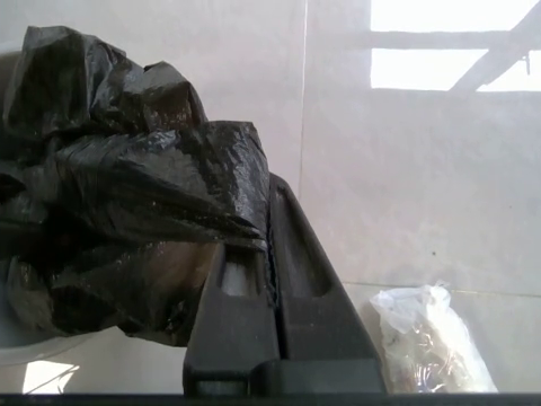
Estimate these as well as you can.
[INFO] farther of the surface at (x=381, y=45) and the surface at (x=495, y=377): surface at (x=381, y=45)
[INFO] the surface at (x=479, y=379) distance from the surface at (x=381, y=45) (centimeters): 44
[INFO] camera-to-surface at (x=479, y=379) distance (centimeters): 41
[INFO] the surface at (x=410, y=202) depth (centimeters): 50
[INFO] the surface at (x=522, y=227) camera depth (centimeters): 49
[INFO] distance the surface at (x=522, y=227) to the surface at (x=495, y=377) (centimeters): 19
